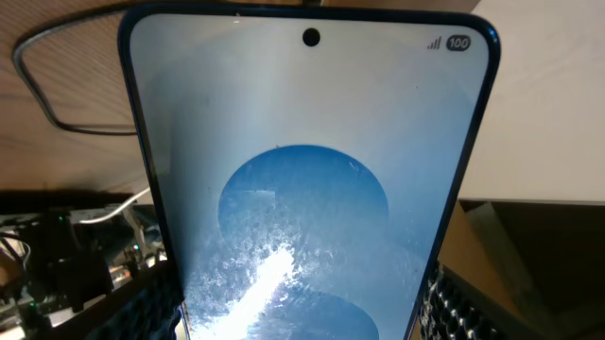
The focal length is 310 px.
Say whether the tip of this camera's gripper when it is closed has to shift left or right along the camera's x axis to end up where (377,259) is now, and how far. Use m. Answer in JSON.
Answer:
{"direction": "right", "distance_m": 0.020}

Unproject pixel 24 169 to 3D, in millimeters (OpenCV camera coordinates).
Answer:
(-337, -1, 364)

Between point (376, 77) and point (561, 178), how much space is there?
633 millimetres

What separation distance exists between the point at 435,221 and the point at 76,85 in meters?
0.309

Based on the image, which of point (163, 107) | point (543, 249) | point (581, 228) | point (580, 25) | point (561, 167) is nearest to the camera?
point (163, 107)

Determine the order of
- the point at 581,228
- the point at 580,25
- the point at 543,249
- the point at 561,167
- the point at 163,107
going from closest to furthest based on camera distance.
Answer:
the point at 163,107, the point at 580,25, the point at 561,167, the point at 581,228, the point at 543,249

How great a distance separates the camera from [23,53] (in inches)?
8.28

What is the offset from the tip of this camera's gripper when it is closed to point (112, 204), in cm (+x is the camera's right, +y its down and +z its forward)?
(-38.1, 3.4, 51.1)

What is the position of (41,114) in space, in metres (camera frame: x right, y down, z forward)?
(-0.244, -0.051, 0.280)

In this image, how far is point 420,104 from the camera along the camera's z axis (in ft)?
0.213

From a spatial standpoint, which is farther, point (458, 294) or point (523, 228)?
point (523, 228)

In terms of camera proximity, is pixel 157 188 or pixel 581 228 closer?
pixel 157 188

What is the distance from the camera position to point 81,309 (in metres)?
0.413

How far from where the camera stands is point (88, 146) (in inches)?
14.97

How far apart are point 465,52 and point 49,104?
0.338 metres

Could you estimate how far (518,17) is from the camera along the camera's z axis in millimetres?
440

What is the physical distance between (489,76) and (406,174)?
0.026 meters

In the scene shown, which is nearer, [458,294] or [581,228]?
[458,294]

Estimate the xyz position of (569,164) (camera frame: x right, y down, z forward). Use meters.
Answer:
(0.430, -0.009, 0.494)

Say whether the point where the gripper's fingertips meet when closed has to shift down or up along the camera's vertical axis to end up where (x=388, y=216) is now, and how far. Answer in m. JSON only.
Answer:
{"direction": "up", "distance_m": 0.022}

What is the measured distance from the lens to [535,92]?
47.7 centimetres

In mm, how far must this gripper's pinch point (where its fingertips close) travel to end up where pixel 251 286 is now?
16

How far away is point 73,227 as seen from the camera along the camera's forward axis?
488 millimetres

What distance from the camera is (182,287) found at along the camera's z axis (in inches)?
3.47

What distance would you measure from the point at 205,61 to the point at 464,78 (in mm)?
53

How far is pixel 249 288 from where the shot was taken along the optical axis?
8.7cm

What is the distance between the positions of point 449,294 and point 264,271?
49 millimetres
